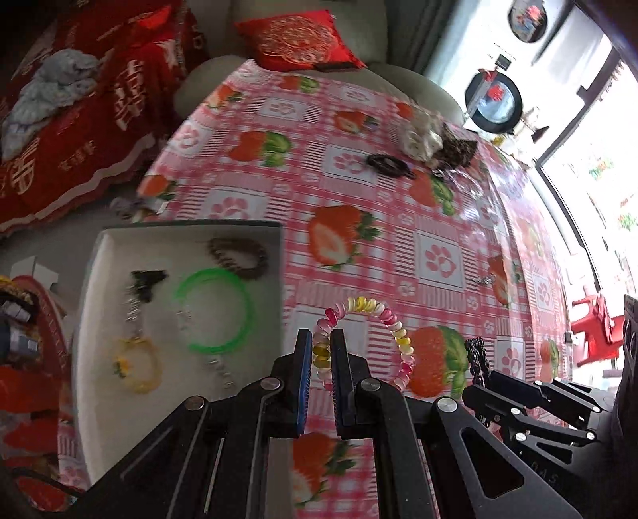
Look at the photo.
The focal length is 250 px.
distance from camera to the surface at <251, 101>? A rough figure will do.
About 36 cm

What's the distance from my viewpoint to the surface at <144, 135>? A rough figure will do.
About 62 cm

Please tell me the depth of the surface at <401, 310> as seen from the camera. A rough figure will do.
About 25 cm

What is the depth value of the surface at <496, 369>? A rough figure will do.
About 24 cm

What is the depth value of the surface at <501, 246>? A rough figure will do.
About 32 cm

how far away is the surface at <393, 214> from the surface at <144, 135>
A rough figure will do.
About 91 cm

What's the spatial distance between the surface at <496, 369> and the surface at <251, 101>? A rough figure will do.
About 57 cm

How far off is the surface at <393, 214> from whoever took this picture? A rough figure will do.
About 30 cm

